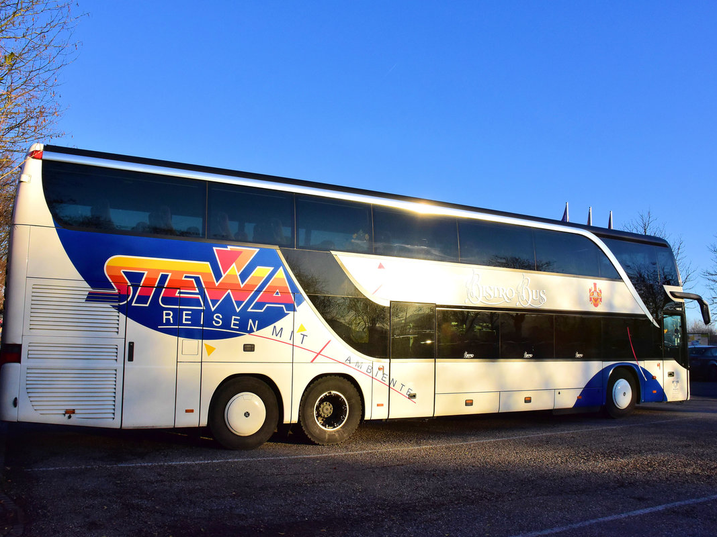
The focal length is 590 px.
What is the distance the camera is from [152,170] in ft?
27.0

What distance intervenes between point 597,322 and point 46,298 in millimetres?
10478

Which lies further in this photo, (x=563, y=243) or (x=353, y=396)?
(x=563, y=243)

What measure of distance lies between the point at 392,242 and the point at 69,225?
16.3ft

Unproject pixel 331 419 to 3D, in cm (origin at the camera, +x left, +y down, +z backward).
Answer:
(43, 241, -939)

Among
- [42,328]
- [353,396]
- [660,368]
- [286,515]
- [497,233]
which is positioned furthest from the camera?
[660,368]

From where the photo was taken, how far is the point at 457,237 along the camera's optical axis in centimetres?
1072

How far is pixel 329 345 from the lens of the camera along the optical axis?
9.25m

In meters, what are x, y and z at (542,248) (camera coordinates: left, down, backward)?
(-3.69, -0.40, -11.89)

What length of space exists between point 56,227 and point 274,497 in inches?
175

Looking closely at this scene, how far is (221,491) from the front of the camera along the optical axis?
6354 mm

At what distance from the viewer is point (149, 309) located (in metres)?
8.09

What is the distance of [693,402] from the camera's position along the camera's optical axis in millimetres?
17401

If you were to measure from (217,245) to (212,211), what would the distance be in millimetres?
504

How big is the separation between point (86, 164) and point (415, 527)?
6135 mm

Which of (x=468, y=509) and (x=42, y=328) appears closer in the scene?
(x=468, y=509)

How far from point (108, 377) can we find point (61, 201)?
241cm

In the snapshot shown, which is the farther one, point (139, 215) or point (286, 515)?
point (139, 215)

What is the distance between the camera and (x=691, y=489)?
6.98m

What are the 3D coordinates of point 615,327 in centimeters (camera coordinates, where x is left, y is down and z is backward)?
(-560, 129, -1294)

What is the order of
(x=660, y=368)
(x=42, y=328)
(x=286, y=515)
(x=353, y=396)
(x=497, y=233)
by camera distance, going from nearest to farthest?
(x=286, y=515), (x=42, y=328), (x=353, y=396), (x=497, y=233), (x=660, y=368)

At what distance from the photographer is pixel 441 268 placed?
413 inches

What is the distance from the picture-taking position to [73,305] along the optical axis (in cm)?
767
